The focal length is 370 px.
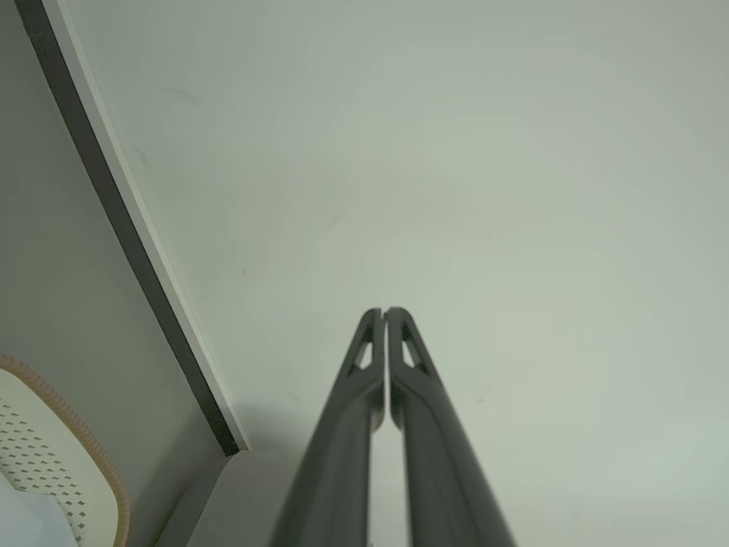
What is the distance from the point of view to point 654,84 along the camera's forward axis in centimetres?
46.5

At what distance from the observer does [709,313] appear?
0.593 m

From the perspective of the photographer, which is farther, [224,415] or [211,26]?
[224,415]

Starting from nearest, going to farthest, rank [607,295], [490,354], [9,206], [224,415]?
[9,206], [607,295], [490,354], [224,415]

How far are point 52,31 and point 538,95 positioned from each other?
658mm

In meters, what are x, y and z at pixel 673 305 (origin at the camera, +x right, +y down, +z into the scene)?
(0.522, 0.054, 0.596)

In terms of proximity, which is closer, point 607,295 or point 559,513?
point 607,295

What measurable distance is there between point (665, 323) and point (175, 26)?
880 mm

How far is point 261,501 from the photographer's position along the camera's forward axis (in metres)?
0.629

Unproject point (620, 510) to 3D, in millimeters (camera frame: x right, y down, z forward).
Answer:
(625, 578, 836)

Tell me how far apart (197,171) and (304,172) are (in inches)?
6.65

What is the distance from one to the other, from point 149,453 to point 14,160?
1.650 feet

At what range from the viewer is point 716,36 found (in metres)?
0.432

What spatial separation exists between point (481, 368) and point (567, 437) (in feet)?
0.896

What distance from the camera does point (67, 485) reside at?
404 mm

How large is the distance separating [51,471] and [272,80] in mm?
543

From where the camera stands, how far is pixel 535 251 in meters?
0.583

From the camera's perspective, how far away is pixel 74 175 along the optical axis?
1.847 feet

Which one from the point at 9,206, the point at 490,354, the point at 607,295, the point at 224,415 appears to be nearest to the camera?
the point at 9,206

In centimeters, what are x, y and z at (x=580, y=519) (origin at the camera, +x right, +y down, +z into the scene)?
(54.1, 61.6, 86.5)

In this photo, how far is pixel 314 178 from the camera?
1.860ft

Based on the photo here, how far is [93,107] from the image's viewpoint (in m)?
0.540

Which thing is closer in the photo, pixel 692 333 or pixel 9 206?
pixel 9 206
